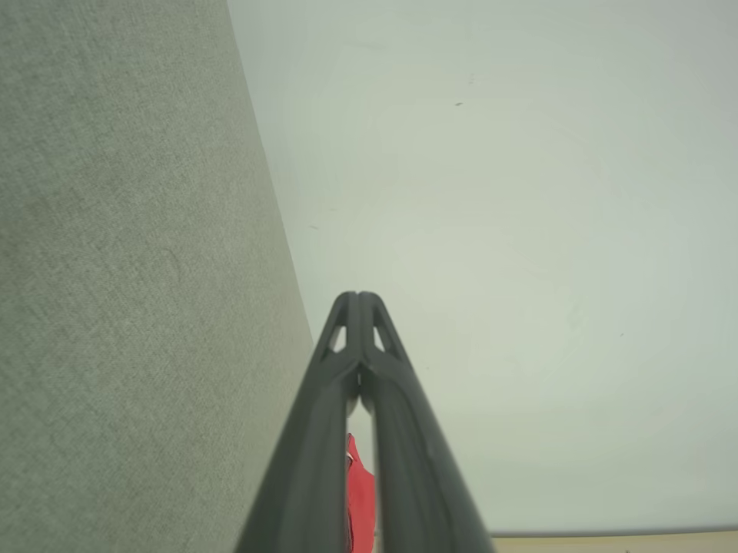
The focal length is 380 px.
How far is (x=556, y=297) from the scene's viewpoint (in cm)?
64.3

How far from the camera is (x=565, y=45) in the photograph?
0.495 metres

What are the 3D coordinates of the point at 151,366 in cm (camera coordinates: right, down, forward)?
(-11.4, 4.7, 18.6)

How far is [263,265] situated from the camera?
1.171ft

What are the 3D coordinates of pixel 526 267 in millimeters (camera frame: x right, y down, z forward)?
(254, -14, 623)

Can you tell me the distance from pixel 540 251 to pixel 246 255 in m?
0.477

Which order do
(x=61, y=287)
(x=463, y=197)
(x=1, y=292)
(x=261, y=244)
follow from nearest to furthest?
(x=1, y=292) → (x=61, y=287) → (x=261, y=244) → (x=463, y=197)

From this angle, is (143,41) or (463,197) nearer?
(143,41)

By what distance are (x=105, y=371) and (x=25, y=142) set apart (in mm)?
98

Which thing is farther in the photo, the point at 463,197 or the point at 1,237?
the point at 463,197

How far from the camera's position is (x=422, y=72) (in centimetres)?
52.7

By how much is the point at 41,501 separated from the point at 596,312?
28.97 inches

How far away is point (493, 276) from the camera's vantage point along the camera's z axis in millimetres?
635

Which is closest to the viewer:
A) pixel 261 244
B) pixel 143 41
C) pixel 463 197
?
pixel 143 41

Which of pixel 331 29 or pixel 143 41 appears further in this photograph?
pixel 331 29

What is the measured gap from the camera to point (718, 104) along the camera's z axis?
0.486 metres

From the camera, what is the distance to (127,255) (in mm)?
175

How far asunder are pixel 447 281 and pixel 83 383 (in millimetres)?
569

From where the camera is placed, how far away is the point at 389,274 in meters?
0.672

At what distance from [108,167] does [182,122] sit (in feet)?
0.265

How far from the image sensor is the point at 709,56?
46.2 cm

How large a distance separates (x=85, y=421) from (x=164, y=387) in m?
0.049

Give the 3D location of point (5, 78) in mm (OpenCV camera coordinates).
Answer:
(-130, -72, 122)
